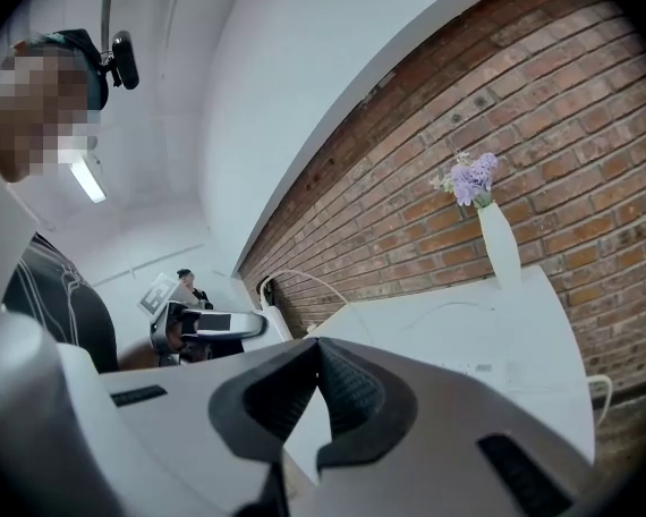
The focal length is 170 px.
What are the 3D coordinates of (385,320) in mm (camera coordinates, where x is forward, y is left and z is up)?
(539, -211, -207)

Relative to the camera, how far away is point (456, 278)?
1.563ft

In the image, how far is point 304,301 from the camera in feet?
4.16

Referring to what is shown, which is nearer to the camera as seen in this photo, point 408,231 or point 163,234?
point 408,231

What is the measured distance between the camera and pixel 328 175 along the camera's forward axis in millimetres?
712

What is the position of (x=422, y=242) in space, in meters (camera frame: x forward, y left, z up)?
(0.527, -0.332, 0.054)

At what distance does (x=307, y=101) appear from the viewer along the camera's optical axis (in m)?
0.47

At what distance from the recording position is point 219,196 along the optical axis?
155.5cm

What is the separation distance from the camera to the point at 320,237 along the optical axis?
89.1cm

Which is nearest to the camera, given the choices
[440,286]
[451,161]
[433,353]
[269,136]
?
[433,353]

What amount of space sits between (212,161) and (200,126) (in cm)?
75.1

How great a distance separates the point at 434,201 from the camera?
45.5 centimetres

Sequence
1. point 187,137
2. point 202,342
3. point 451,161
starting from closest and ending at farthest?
point 202,342 → point 451,161 → point 187,137

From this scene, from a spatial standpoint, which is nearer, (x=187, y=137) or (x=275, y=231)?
(x=275, y=231)

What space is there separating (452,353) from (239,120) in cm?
139.1

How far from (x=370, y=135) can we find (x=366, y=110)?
94 mm

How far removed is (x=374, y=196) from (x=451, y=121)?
0.35 metres

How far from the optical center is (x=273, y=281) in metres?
1.58

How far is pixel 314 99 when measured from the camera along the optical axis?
44.5 cm

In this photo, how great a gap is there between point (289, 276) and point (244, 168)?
829mm

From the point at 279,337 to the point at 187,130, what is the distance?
2639 millimetres

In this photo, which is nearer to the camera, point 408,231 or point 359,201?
point 408,231

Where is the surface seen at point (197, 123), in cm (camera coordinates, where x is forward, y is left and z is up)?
(143.2, 150.5, 164.2)
